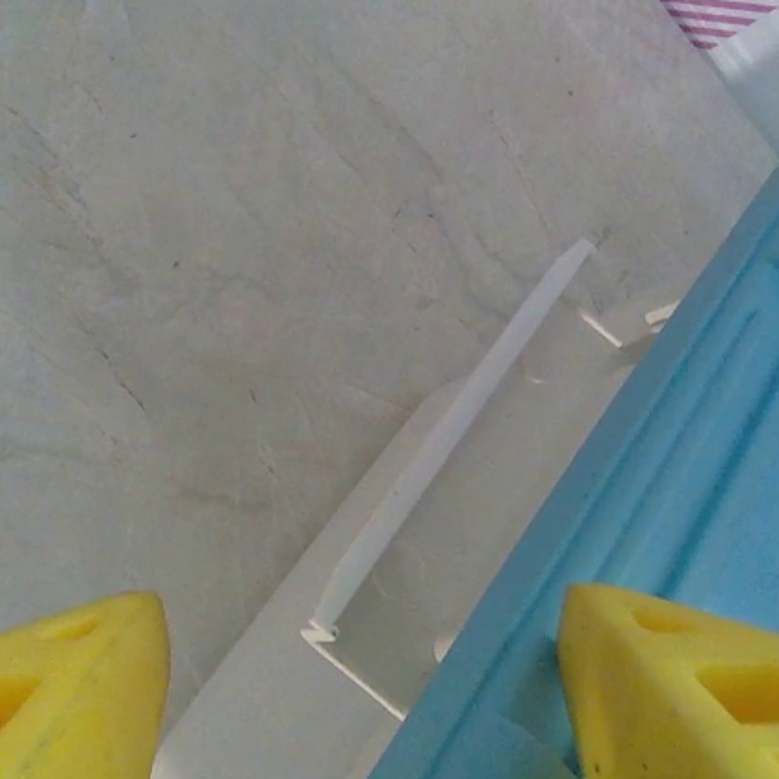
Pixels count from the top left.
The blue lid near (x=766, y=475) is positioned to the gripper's right.
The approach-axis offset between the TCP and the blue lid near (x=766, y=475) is 0.03 m.
